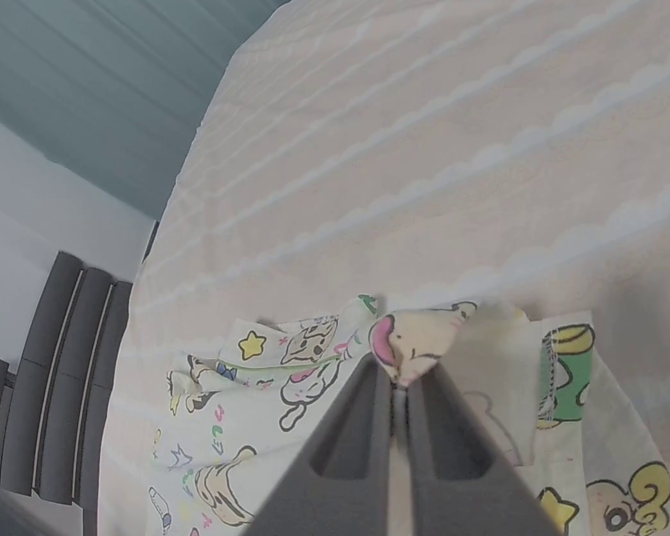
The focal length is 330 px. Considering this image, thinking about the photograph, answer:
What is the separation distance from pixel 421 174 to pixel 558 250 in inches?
4.42

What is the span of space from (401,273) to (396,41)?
0.920 ft

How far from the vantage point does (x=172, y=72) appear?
1.310 metres

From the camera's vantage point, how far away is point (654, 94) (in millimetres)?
116

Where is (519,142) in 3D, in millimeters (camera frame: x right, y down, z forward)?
(114, -74, 175)

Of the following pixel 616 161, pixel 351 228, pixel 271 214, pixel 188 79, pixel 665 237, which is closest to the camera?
pixel 665 237

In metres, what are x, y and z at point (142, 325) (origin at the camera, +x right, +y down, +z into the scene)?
(-0.303, 0.101, 0.510)

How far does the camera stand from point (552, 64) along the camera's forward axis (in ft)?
0.557

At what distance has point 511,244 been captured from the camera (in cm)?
16.3

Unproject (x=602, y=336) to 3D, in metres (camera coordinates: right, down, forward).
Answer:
(0.113, 0.037, 0.119)

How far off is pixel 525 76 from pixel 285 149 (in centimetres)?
28.6

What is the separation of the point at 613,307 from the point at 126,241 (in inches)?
88.86

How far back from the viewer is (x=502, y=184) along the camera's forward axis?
0.579ft

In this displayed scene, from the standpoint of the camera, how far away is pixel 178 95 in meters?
1.415

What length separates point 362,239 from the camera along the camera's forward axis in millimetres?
242

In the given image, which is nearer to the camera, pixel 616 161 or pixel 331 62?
pixel 616 161

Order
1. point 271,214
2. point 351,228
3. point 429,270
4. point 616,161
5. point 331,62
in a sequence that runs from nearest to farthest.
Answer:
point 616,161 → point 429,270 → point 351,228 → point 271,214 → point 331,62

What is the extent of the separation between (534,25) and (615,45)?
3.06 inches

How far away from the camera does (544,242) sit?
15.0 cm

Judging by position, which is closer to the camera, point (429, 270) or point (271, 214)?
point (429, 270)

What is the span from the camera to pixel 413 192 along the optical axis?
0.732ft

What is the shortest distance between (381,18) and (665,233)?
42.1 cm

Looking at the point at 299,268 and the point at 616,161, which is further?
the point at 299,268
